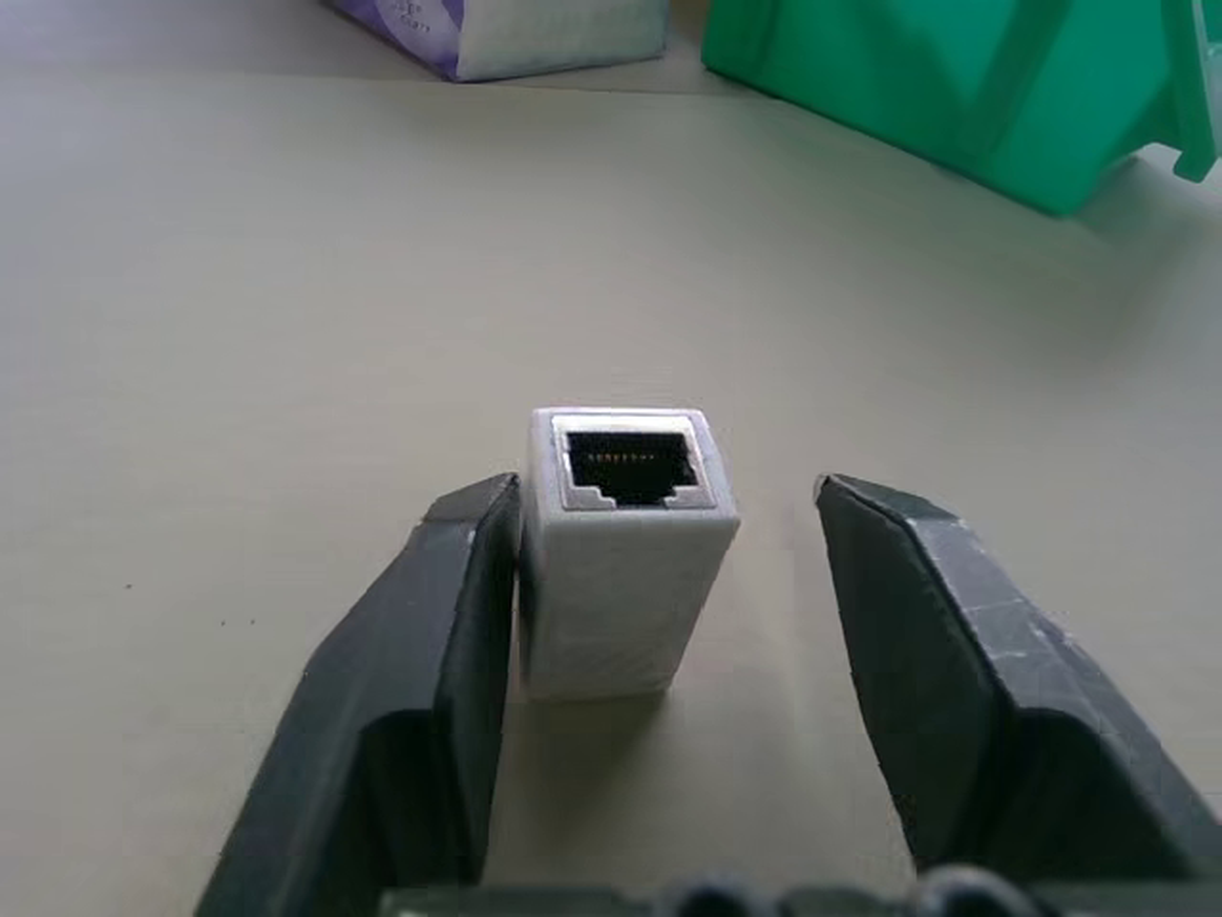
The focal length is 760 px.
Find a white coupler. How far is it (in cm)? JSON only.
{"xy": [627, 545], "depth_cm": 8.3}
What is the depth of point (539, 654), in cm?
9.5
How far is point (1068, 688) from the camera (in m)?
0.06
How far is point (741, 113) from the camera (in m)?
0.25
